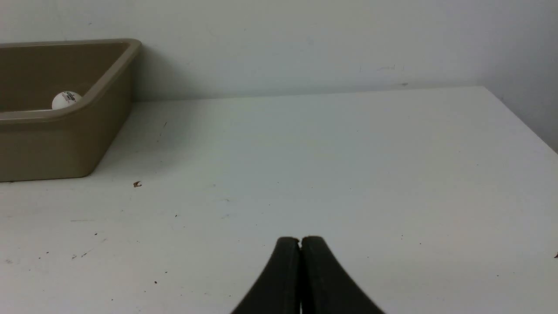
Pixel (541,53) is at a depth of 57 centimetres.
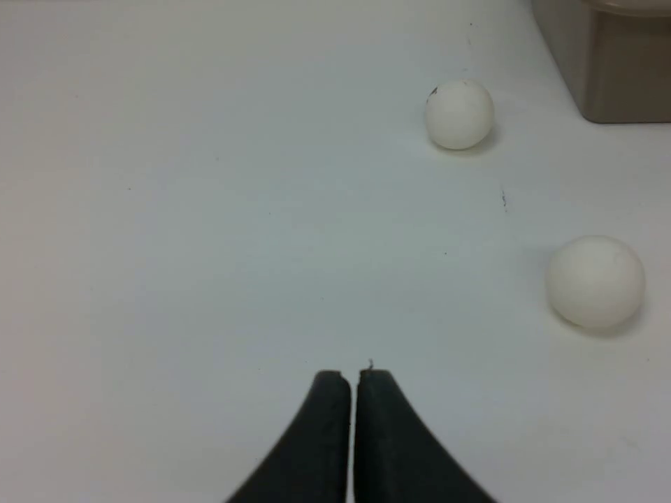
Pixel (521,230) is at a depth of 33 centimetres.
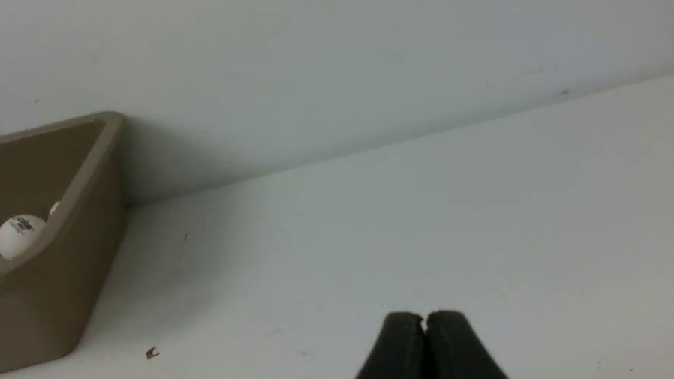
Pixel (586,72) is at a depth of 59 centimetres.
